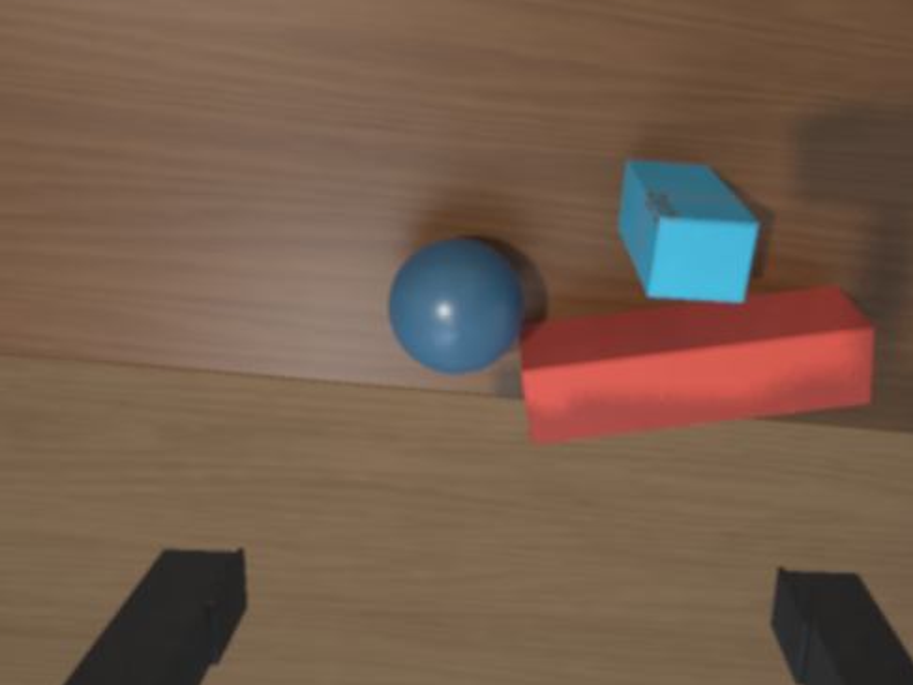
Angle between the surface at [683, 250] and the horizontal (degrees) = 0°
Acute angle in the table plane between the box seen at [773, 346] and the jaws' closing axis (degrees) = 9°
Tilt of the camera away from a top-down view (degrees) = 26°
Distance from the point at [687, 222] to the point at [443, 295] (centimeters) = 7 cm
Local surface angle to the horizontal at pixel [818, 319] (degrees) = 90°
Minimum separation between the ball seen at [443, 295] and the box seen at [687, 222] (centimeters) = 3 cm
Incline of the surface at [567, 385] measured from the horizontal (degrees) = 0°
